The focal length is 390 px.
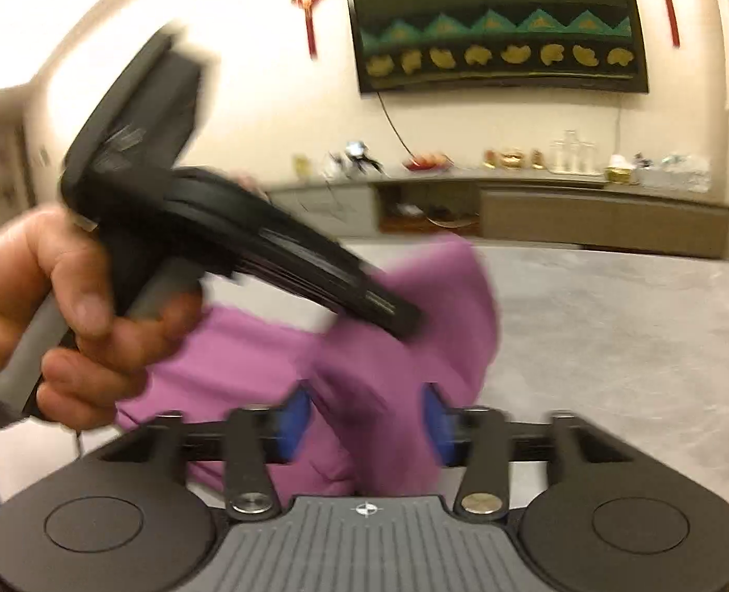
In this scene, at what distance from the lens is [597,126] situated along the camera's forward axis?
61.73 inches

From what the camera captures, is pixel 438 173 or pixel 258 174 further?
pixel 258 174

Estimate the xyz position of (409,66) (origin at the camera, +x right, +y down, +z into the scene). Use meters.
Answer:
(0.212, -1.136, 1.666)

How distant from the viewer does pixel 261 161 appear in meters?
2.31

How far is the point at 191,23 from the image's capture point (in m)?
1.95

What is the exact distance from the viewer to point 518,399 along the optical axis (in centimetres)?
30.2

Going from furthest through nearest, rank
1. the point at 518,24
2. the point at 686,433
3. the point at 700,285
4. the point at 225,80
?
the point at 225,80 → the point at 518,24 → the point at 700,285 → the point at 686,433

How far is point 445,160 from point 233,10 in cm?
166.6

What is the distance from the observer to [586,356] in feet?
1.11

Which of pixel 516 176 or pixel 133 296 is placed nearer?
pixel 133 296

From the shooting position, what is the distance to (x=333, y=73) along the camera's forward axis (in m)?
1.90

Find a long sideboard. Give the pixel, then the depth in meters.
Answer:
[552,210], 1.479 meters

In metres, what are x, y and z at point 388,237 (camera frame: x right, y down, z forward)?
(0.113, -0.275, 1.791)

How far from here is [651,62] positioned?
1.28 meters

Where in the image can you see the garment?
(371,366)

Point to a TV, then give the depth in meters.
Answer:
[495,18], 1.399 meters

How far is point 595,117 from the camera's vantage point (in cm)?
155.0

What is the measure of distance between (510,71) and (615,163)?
2.260 ft

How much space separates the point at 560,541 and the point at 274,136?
246.2cm

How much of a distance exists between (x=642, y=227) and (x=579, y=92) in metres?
0.75
